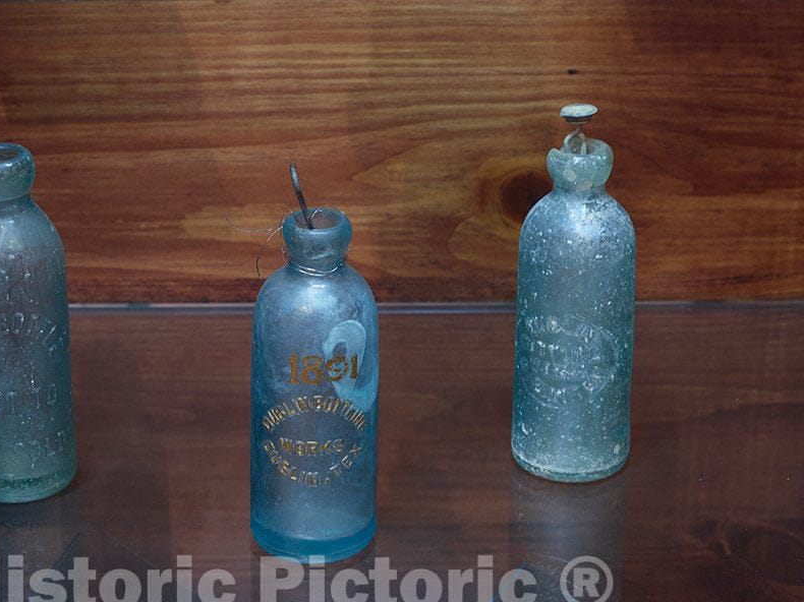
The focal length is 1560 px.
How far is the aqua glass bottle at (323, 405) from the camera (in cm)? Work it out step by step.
Edge pixels: (314, 208), (314, 556)
Actual size ≈ 24.3 cm
Size in the image = 556 - 208 = 348 px
Depth = focal length · actual size / size in the image = 1560 · 24.3 / 348 = 108.9 cm
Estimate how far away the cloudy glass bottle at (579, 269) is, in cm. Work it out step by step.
Edge pixels: (582, 103), (568, 482)
Actual size ≈ 28.6 cm
Size in the image = √((582 - 568)² + (482 - 103)²) = 379 px
Depth = focal length · actual size / size in the image = 1560 · 28.6 / 379 = 117.7 cm
